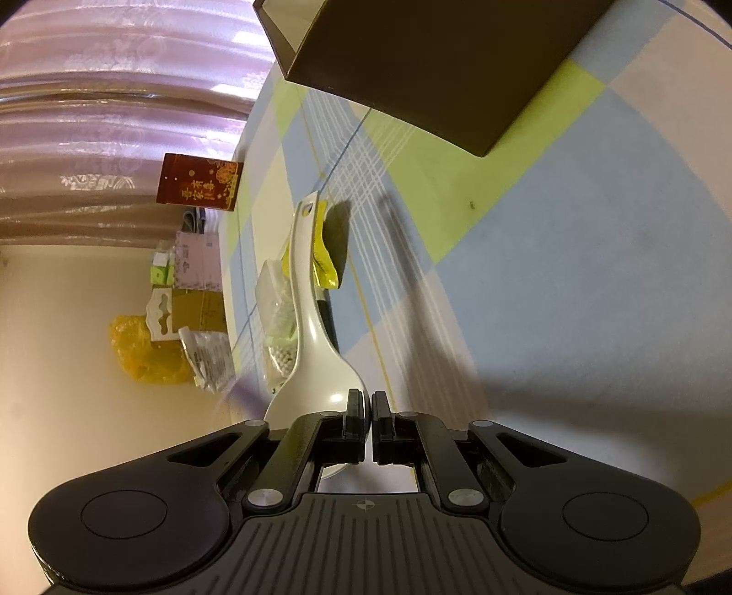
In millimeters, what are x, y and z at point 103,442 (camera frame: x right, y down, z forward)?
(-1348, 647, 1287)

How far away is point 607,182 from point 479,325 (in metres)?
0.098

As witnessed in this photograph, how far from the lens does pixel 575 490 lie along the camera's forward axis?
0.052m

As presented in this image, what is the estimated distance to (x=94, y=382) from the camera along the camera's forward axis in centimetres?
137.0

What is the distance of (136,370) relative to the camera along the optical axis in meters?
1.409

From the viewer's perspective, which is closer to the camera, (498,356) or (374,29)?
(374,29)

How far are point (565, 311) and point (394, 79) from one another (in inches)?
4.83

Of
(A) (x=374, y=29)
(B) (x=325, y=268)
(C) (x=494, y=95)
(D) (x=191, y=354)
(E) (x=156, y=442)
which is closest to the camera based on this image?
(A) (x=374, y=29)

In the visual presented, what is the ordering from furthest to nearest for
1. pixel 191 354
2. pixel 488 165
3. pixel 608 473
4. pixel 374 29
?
pixel 191 354 → pixel 488 165 → pixel 374 29 → pixel 608 473

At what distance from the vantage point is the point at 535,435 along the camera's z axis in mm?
140

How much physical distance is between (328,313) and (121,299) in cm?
193.0

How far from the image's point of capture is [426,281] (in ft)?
0.683

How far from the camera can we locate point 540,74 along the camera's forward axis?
12.4cm

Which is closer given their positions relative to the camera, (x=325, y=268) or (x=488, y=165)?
(x=488, y=165)

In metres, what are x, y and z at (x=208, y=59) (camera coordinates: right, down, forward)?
(-0.661, -1.083, 1.027)

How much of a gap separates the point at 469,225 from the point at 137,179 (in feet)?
5.991

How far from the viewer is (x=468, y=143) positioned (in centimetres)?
15.7

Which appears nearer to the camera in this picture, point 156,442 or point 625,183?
point 625,183

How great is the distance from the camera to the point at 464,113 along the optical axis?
0.140 m

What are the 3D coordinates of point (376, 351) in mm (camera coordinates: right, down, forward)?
(8, 25, 248)

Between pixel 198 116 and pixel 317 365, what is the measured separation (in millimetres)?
1562

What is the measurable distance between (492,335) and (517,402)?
36 mm

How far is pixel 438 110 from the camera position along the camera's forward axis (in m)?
0.135
